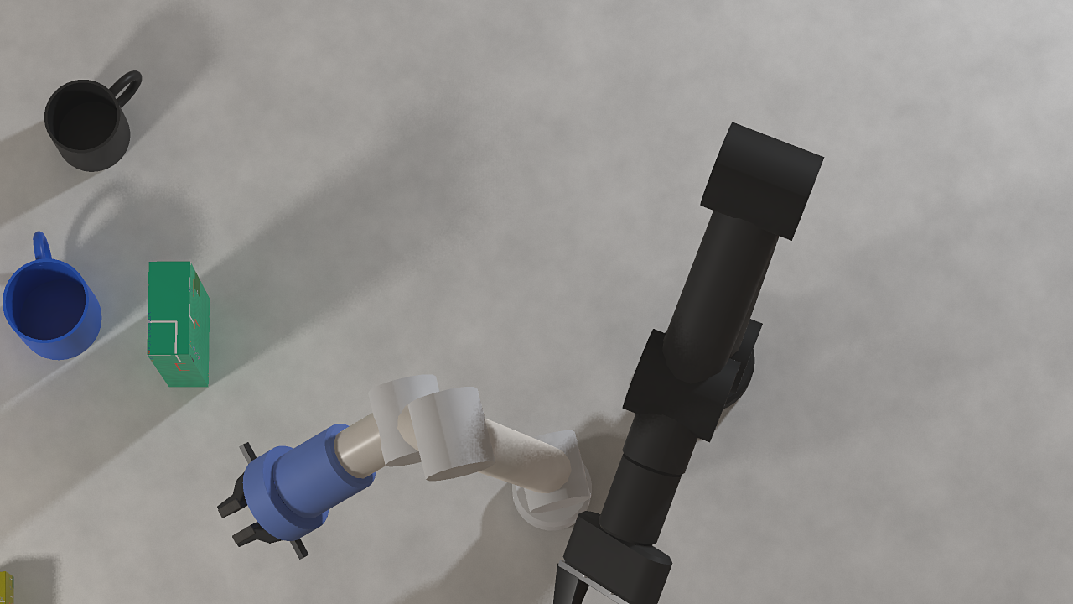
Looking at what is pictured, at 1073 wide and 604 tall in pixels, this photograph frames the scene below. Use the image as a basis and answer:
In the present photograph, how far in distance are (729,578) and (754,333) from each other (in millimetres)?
260

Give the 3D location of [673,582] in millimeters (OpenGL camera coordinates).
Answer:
(133, -273, -3021)

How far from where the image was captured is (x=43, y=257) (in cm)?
300.8

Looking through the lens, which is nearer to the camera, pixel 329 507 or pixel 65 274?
pixel 329 507

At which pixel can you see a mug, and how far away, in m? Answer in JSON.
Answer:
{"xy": [90, 122], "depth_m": 3.111}

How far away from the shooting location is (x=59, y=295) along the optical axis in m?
3.075

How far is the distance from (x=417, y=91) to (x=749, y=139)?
0.708m

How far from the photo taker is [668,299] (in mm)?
3077

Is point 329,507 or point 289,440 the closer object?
point 329,507

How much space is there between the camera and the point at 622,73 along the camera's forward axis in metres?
3.124

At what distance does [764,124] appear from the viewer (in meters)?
3.113

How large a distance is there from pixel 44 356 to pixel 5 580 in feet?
0.755

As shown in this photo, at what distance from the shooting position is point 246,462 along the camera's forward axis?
9.992 feet

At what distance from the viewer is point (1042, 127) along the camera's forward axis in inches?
122.52

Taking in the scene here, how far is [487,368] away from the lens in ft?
10.052

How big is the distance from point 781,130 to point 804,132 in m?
0.023

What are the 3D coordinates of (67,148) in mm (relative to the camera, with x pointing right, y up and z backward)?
(-458, 149, -3031)
